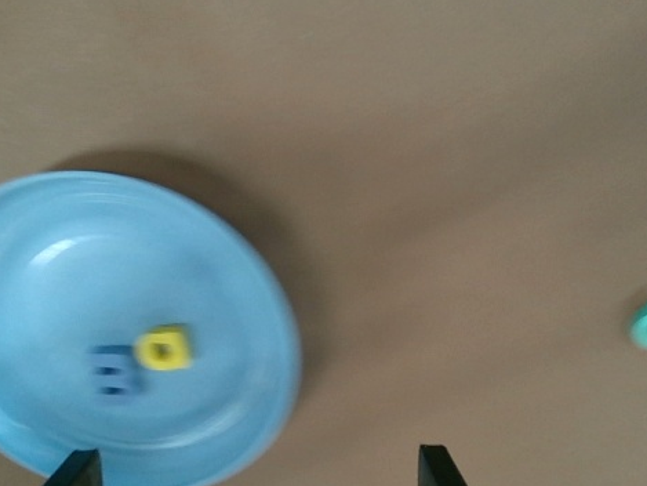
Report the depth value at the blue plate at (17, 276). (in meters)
I'd estimate 0.273 m.
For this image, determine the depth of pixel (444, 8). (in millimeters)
236 mm or so.
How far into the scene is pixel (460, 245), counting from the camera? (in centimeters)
About 27.7 cm from the camera.
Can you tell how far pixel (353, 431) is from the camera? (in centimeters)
I'd estimate 32.0 cm.
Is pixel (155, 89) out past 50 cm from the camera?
Nope.
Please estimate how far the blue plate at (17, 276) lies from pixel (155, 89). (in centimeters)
About 12.5 cm apart.
